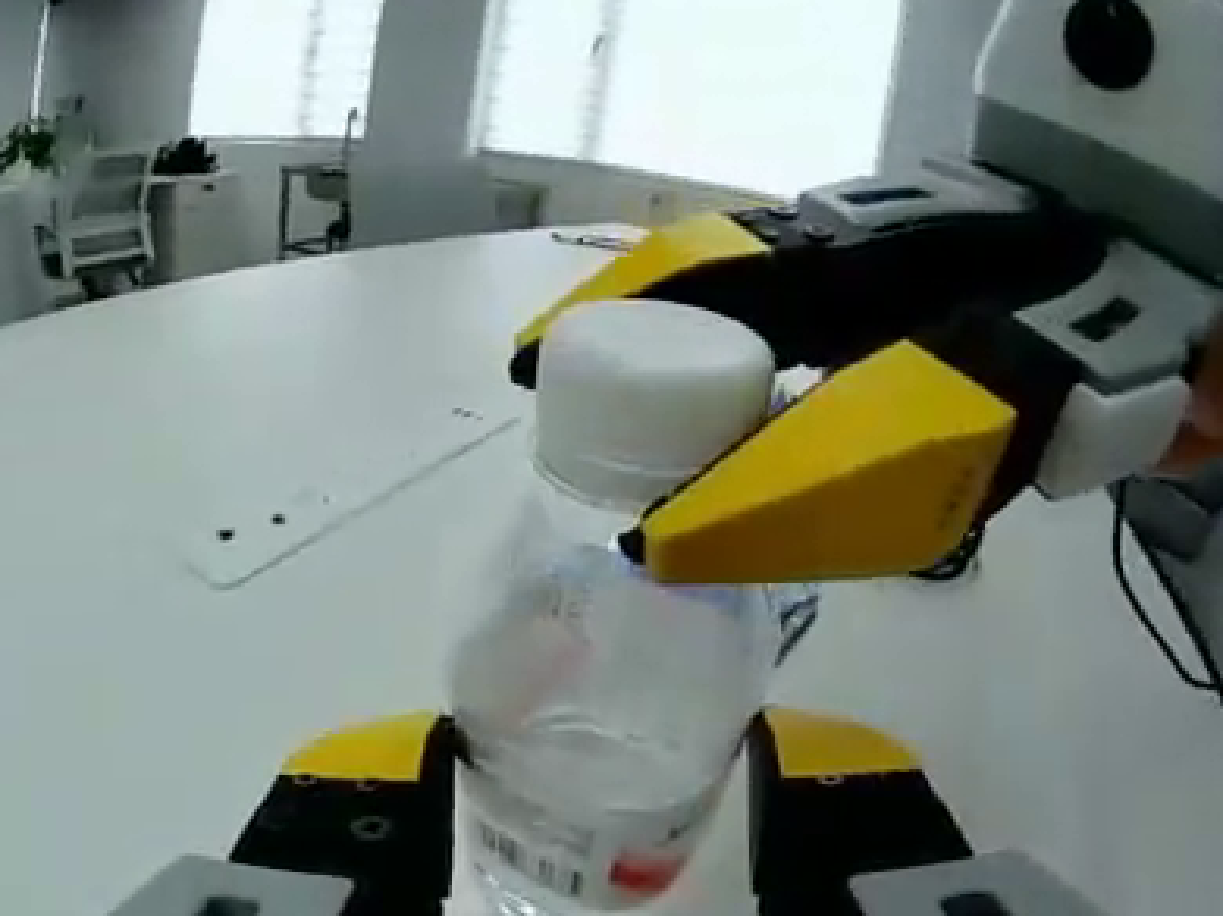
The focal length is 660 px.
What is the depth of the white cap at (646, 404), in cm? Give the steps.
Physical span ≈ 3.0 cm
Endpoints: (537, 404), (769, 404)
Span in the image = 769 - 537 = 232 px
Depth = focal length * physical span / span in the image = 660 * 3.0 / 232 = 8.5 cm
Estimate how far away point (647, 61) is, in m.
2.344
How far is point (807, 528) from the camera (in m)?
0.075
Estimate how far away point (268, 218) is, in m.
3.025
